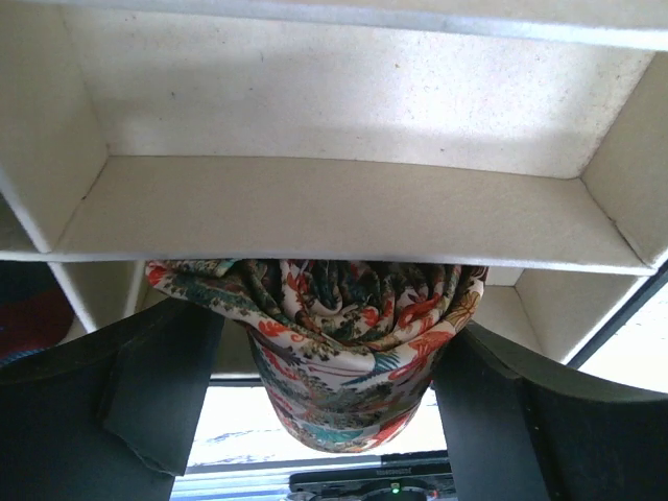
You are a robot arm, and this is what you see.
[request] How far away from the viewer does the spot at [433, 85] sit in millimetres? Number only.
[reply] 118
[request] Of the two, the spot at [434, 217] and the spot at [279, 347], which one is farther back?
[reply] spot at [434, 217]
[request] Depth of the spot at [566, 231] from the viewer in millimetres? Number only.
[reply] 123
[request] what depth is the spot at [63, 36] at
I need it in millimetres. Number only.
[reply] 99
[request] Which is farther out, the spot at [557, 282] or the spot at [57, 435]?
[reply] spot at [557, 282]
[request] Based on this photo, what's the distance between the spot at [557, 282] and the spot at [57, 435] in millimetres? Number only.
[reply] 159
